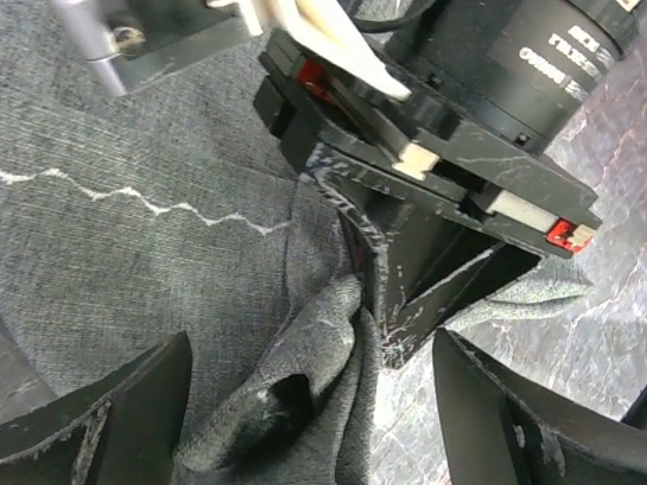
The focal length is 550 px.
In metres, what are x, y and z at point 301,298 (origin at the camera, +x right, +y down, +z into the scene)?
(-0.009, 0.023, 0.216)

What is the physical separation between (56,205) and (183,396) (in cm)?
7.9

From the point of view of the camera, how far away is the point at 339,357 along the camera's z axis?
0.578 ft

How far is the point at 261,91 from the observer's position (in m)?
0.162

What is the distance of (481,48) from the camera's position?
138 mm

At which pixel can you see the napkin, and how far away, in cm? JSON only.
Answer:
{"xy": [282, 416], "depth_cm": 17.8}

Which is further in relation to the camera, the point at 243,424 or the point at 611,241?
the point at 611,241

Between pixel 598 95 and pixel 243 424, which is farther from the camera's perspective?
pixel 598 95

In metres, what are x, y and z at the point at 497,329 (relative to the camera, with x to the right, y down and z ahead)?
(0.092, 0.046, 0.288)

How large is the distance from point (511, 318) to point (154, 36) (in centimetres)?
23.6

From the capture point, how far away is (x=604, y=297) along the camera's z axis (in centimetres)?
35.7

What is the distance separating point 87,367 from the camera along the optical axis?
6.66 inches

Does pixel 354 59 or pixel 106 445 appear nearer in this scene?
pixel 106 445

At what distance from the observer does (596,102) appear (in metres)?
0.400

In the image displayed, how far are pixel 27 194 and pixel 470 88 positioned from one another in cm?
13.4

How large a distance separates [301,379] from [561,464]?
118 millimetres

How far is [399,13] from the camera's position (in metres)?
0.282

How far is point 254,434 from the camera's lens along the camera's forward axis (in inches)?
6.91
